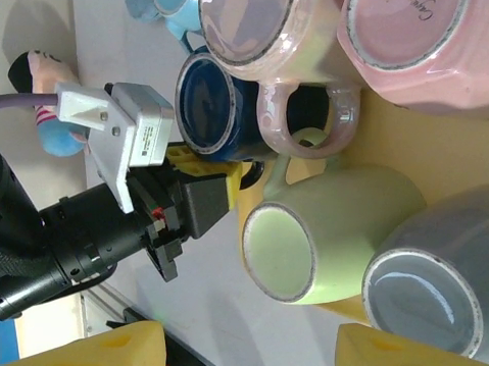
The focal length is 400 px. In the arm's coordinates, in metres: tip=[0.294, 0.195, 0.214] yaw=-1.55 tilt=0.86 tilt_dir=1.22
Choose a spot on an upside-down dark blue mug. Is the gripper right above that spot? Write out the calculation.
Upside-down dark blue mug: pixel (213, 105)
Going straight down, the gripper lands at: (433, 250)
Offset right in the image ≈ -0.163 m
Offset up in the image ≈ 0.061 m
Image right, in the arm's axes = (cos(yaw), sin(yaw)) = (cos(-1.55), sin(-1.55)) = (0.021, -1.000)
Image up, in the arm's axes = (-sin(yaw), cos(yaw)) = (1.000, 0.021)
Move = offset right × image right + offset up × image up = -0.163 × (0.021, -1.000) + 0.061 × (1.000, 0.021) = (0.058, 0.164) m
New position = tip + move = (0.294, 0.195) + (0.058, 0.164) = (0.352, 0.359) m
Length of the move = √(0.058² + 0.164²) = 0.174 m
Lined up (within 0.02 m)? 0.174 ≥ 0.02, so no
